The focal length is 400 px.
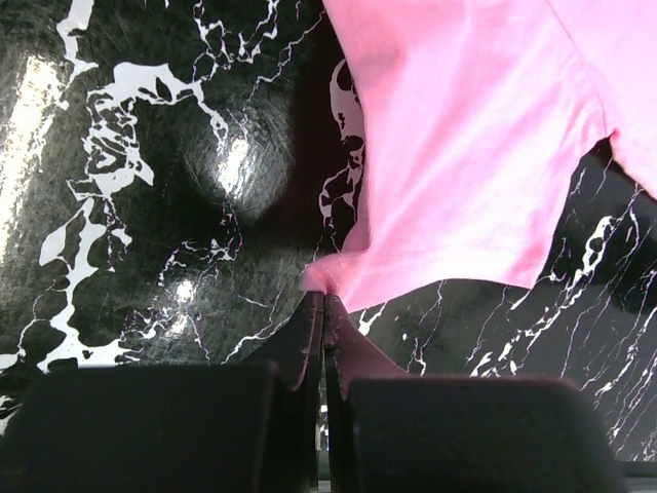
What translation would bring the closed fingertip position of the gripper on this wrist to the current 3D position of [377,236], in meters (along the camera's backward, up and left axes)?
(-0.040, 0.026, -0.024)

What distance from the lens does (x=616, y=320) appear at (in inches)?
12.87

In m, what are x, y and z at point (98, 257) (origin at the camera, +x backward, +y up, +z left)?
(-0.151, -0.003, 0.088)

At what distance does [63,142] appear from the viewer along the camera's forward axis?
13.5 cm

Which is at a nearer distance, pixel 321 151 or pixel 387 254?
pixel 321 151

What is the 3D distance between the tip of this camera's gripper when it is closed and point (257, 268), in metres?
0.04

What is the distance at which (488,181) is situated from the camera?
212 millimetres

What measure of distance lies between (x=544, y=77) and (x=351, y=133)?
114mm

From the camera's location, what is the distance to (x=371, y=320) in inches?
8.59

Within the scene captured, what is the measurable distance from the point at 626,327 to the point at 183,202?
37.0 cm

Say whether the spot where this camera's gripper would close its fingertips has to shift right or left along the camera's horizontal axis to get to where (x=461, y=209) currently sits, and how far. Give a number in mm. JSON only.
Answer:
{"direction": "right", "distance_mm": 71}

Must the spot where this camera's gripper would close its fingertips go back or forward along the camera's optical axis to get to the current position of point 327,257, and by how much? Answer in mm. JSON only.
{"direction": "forward", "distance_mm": 32}

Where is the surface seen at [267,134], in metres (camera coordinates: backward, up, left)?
(-0.162, 0.047, 0.025)

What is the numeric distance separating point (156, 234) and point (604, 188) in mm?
274

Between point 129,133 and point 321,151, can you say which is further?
point 321,151

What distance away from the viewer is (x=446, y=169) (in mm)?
197

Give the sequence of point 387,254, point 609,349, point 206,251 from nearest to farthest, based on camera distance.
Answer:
point 206,251
point 387,254
point 609,349

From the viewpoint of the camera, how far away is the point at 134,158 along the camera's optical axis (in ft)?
0.48

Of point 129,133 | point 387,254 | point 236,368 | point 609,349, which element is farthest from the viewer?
point 609,349

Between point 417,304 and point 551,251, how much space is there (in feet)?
0.35

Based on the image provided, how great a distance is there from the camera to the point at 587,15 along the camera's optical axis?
20.7 centimetres

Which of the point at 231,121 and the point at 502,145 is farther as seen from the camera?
the point at 502,145

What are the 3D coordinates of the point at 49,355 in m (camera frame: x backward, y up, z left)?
(-0.156, -0.042, 0.110)

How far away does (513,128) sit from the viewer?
0.21 metres

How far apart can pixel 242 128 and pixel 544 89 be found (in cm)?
16.2

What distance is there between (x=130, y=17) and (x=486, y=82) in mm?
153

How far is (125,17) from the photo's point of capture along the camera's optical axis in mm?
131
